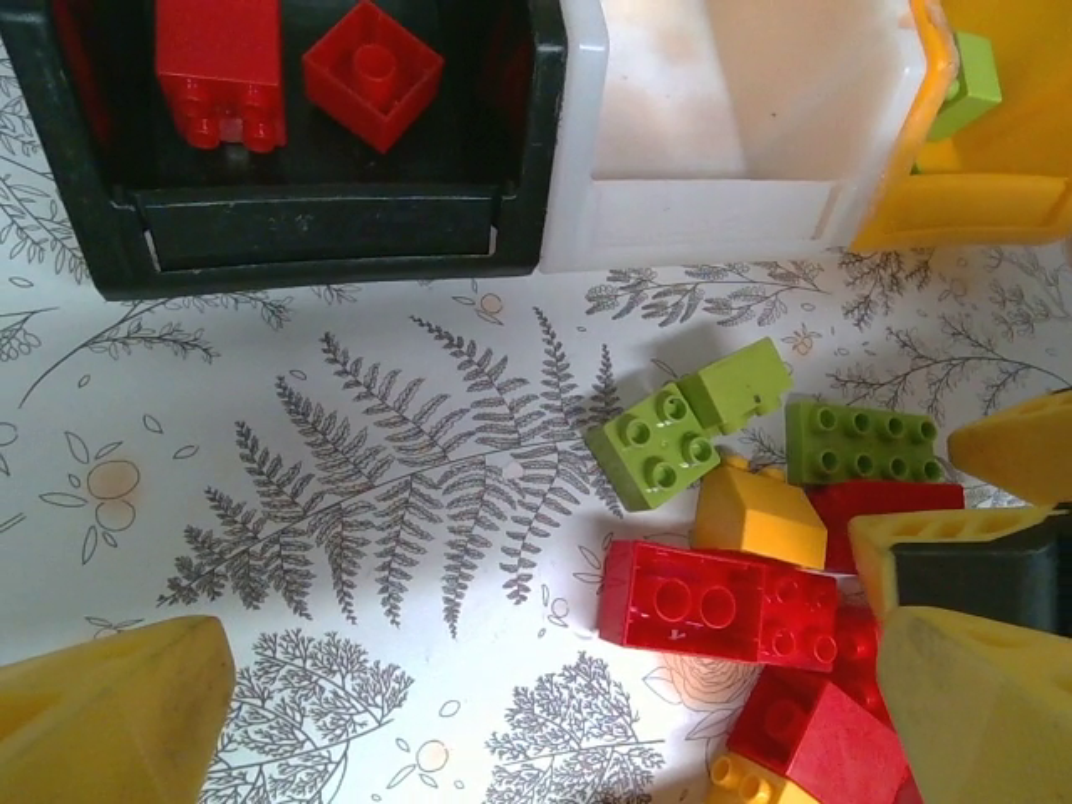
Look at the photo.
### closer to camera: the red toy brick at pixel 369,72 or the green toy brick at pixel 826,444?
Should be the red toy brick.

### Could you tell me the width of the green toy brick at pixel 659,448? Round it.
3 cm, roughly.

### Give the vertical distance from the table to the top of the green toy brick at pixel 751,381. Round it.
Its top is 3 cm up.

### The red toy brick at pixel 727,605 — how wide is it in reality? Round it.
I'd say 3 cm.

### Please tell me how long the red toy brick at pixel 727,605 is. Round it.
Looks like 8 cm.

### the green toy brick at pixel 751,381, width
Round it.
2 cm or so.

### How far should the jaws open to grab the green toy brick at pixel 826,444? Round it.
3 cm or so.

